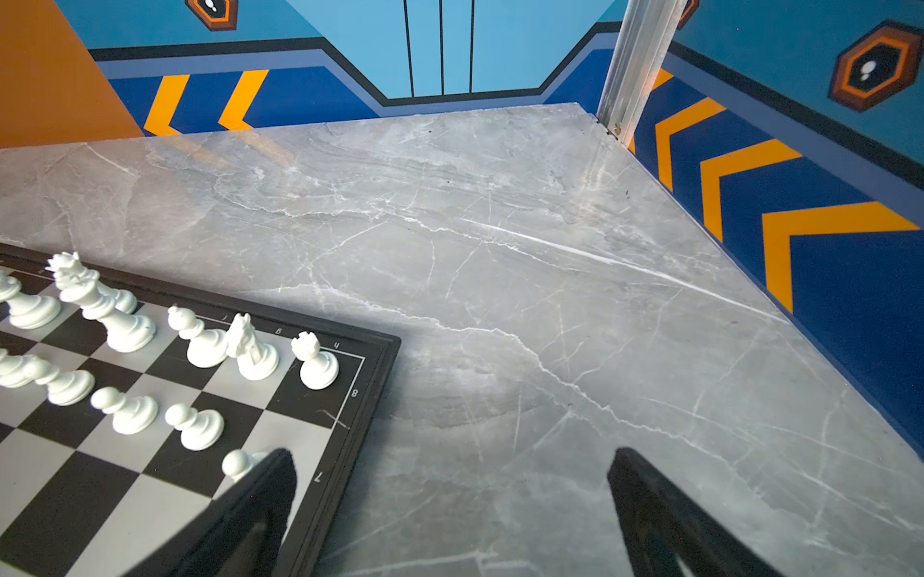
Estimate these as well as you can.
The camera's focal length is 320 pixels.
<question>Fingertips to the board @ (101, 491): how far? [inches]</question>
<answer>6.0 inches.</answer>
